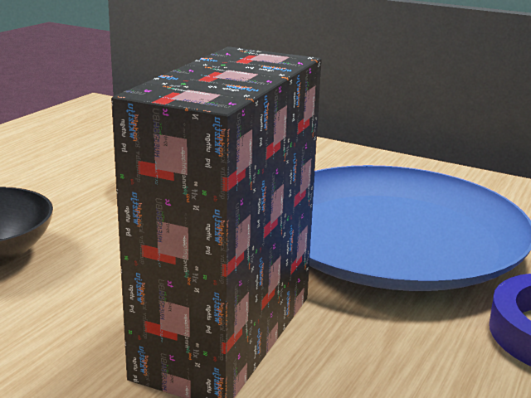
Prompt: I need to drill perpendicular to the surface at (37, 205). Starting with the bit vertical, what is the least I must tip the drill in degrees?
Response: 66

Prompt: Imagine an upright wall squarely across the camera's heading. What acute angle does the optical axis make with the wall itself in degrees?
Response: 66

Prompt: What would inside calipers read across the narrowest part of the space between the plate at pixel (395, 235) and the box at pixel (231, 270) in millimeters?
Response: 10

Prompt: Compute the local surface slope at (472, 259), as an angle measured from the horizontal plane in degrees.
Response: 0

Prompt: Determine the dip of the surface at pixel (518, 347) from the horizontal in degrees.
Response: 90

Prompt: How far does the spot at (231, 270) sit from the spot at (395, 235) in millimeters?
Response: 292

